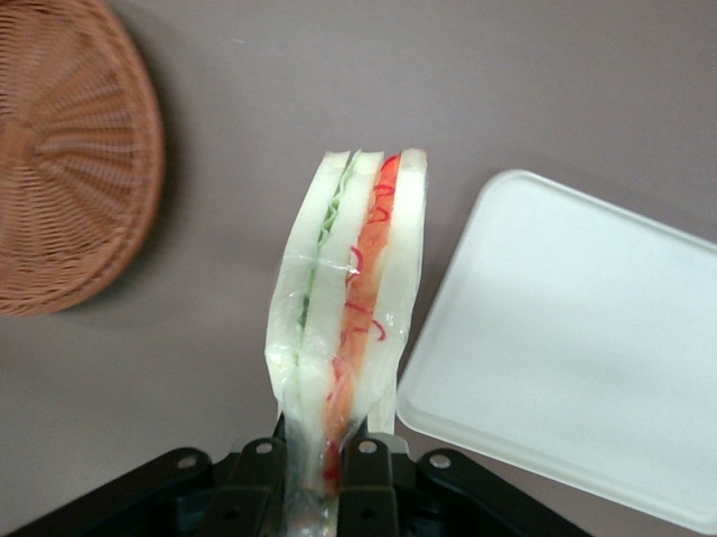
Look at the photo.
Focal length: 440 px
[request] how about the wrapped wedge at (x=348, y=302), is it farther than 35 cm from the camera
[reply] no
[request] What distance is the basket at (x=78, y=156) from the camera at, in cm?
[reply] approximately 37.7 cm
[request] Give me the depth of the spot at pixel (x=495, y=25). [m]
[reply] approximately 0.354 m
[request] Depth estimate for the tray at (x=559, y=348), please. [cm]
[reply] approximately 41.0 cm
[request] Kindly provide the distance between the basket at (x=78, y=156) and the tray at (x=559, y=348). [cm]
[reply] approximately 46.9 cm
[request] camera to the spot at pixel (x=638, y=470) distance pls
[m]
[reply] approximately 0.435 m
